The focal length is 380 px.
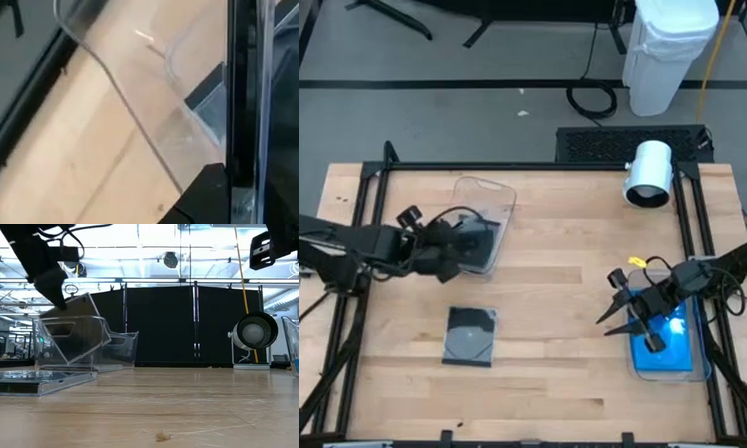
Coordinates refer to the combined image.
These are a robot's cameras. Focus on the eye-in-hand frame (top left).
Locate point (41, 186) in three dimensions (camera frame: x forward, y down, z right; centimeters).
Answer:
(37.1, 7.0, -10.0)

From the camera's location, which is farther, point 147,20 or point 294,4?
point 147,20

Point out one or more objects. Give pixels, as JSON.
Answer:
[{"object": "thin dark clear-fronted jewel case", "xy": [247, 68]}]

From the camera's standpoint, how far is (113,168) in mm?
325

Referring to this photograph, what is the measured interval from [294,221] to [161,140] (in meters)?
0.236

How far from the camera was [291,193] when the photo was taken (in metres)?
0.079

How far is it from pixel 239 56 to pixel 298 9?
201 millimetres

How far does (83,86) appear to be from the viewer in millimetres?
374

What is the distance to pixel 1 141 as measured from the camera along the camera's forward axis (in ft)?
1.346

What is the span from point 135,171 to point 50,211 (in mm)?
100

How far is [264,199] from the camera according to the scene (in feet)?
0.284

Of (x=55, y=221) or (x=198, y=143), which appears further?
(x=55, y=221)

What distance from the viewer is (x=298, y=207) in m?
0.072

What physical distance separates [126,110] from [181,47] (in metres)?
0.073

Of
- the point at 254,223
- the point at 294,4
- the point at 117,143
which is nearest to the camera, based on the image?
the point at 254,223

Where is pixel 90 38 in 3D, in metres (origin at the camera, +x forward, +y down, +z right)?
(0.387, -0.074, -0.057)

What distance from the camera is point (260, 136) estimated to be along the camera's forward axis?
0.092m

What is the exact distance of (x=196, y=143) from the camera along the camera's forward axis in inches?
11.14
